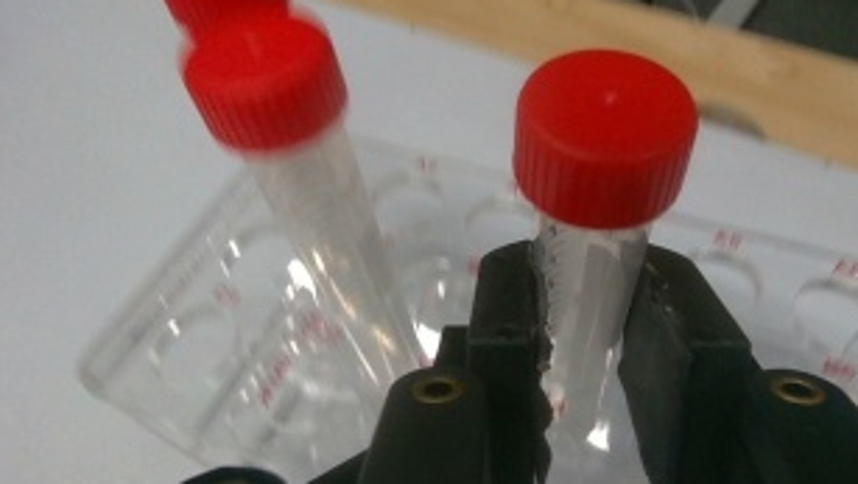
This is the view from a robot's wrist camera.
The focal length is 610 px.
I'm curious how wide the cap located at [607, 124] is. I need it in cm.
1.6 centimetres
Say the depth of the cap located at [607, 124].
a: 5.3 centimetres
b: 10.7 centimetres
a
